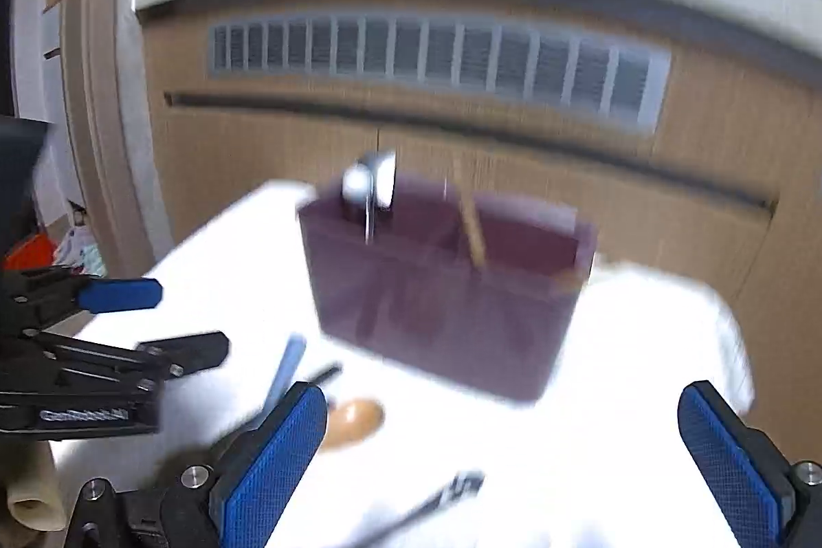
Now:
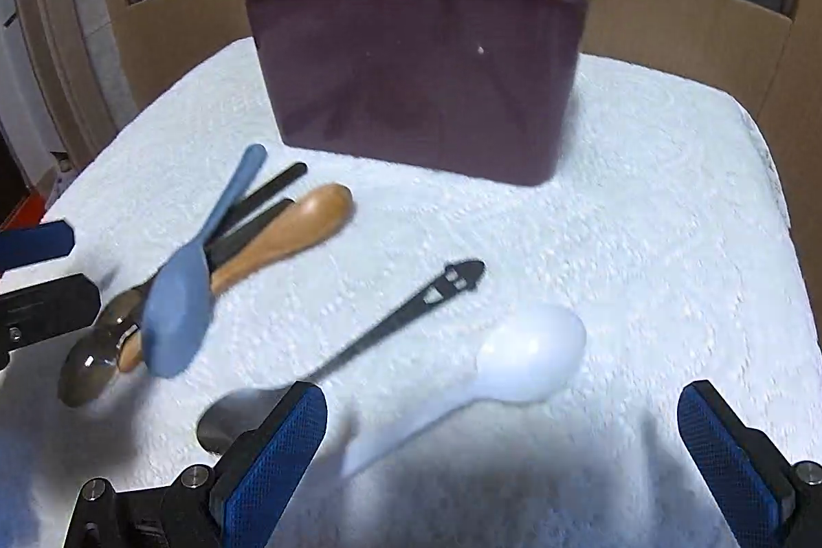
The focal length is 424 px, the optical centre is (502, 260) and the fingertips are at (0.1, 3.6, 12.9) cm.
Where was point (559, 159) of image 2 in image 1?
[552, 377]
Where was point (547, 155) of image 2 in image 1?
[541, 383]
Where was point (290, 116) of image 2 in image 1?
[328, 307]
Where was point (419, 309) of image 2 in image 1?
[436, 506]
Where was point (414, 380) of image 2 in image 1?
out of view
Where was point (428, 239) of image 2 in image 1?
[444, 447]
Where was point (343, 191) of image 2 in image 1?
[377, 402]
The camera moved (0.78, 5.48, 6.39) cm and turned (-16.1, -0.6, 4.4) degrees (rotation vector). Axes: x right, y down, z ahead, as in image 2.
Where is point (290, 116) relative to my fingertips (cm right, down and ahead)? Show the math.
Same point in image 1: (328, 307)
Lens distortion: too large to triangulate
Estimated depth ≈ 21.6 cm
Right of the camera ≈ -12.4 cm
Down from the camera ≈ -8.4 cm
Offset = (right, down, depth) - fingertips = (-12.4, -8.4, 21.6) - (0.1, 3.6, 12.9) = (-12.5, -12.0, 8.7) cm
Between the fingers? no
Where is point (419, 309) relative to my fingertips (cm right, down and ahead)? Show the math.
Same point in image 1: (436, 506)
Lens distortion: too large to triangulate
Estimated depth ≈ 16.7 cm
Right of the camera = (x - centre x) * depth / focal length = (419 - 502) * 16.7 / 424 = -3.3 cm
Down from the camera = (y - centre y) * depth / focal length = (309 - 260) * 16.7 / 424 = 1.9 cm
Offset = (right, down, depth) - fingertips = (-3.3, 1.9, 16.7) - (0.1, 3.6, 12.9) = (-3.4, -1.7, 3.8) cm
Between the fingers? no
